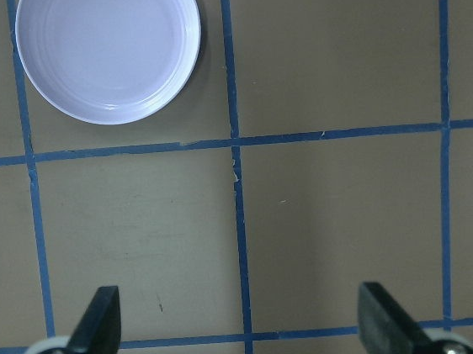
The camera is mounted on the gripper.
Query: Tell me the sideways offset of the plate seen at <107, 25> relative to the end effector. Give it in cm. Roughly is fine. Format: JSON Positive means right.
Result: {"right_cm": -13}
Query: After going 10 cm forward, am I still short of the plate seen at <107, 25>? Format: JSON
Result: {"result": true}
